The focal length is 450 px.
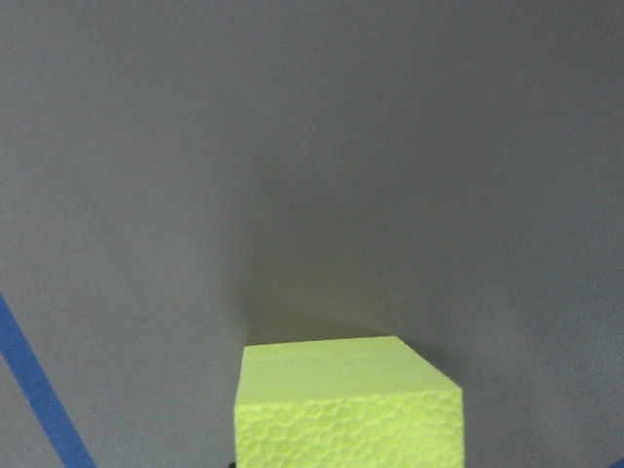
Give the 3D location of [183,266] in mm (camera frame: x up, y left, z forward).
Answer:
(-12, 49, 172)

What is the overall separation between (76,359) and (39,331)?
17 mm

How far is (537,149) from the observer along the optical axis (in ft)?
0.59

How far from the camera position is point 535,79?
0.18 meters

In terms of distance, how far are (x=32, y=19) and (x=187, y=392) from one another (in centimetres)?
15.2

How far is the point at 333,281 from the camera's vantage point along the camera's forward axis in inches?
6.94

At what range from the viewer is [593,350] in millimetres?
185

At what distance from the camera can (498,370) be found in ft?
0.60

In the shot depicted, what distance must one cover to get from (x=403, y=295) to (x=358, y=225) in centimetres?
3.3

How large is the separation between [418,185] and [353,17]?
69 millimetres

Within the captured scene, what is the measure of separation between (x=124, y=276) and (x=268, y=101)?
86 mm

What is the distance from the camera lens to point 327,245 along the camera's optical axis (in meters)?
0.17

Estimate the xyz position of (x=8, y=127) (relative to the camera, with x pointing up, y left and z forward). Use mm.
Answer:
(40, 113, 168)

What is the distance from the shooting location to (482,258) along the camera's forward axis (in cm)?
17.9

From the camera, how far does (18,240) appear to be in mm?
169

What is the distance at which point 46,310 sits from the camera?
17.2 centimetres

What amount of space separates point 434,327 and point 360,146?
3.02 inches

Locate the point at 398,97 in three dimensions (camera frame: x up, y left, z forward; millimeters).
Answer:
(53, -33, 175)
